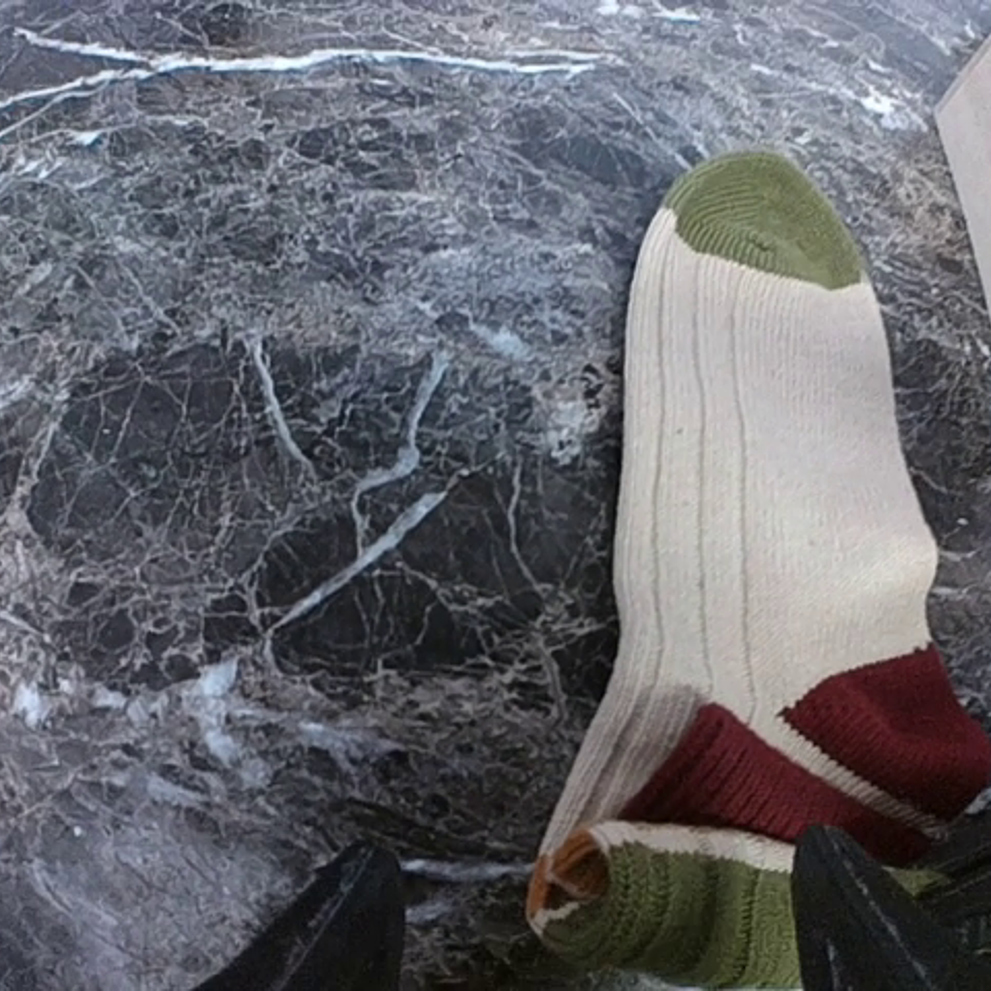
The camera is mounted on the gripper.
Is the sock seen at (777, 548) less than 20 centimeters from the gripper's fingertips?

yes

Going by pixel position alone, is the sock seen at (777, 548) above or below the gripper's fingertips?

above

